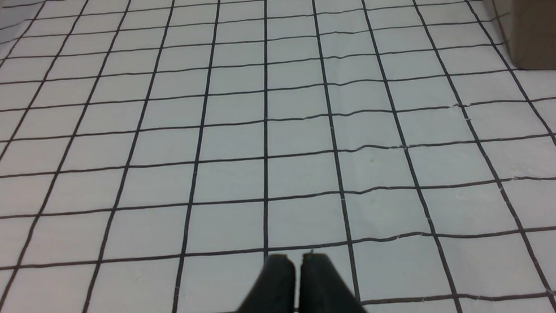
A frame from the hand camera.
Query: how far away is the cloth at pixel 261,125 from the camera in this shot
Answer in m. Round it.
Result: Roughly 0.37 metres.
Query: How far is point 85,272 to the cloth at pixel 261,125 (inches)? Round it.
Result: Roughly 6 inches.
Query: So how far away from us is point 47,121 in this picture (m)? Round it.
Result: Roughly 0.39 metres.
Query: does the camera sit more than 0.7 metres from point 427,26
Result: No.
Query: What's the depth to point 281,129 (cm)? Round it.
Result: Roughly 36 centimetres.
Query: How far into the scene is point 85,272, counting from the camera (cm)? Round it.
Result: Roughly 28 centimetres.
